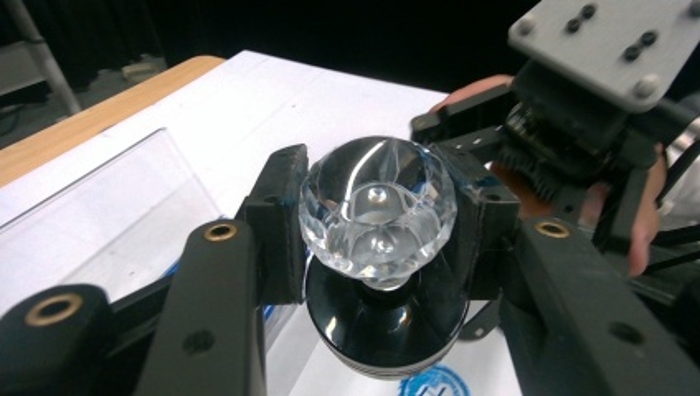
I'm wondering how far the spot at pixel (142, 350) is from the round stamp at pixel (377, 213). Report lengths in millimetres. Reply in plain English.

The 3D distance between the round stamp at pixel (377, 213) and the spot at pixel (142, 350) comes to 57 mm.

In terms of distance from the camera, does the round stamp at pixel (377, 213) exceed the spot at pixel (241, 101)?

No

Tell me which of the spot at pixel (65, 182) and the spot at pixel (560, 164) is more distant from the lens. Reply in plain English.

Between the spot at pixel (65, 182) and the spot at pixel (560, 164), the more distant from the lens is the spot at pixel (65, 182).

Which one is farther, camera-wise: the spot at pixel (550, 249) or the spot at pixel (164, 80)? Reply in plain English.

In this photo, of the spot at pixel (550, 249) and the spot at pixel (164, 80), the more distant one is the spot at pixel (164, 80).

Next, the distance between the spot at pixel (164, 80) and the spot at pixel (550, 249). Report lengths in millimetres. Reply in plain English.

The spot at pixel (164, 80) and the spot at pixel (550, 249) sit about 600 mm from each other.

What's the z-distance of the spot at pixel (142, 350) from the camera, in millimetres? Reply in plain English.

The camera depth at the spot at pixel (142, 350) is 65 mm.

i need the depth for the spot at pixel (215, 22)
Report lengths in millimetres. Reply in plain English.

Along the camera's viewing axis, the spot at pixel (215, 22) is 1052 mm out.

